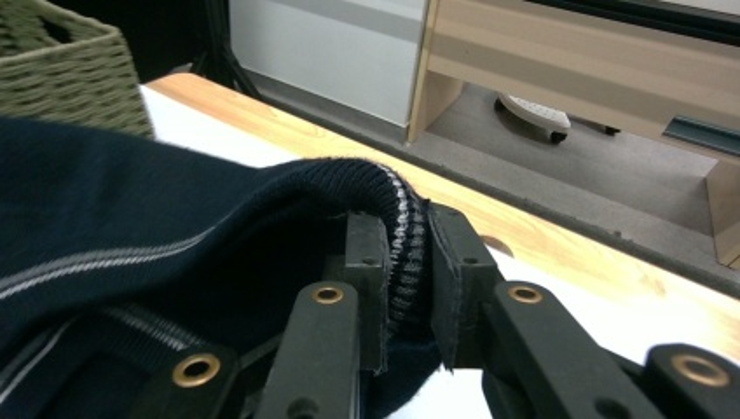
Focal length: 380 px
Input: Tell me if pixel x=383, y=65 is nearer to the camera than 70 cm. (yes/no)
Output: No
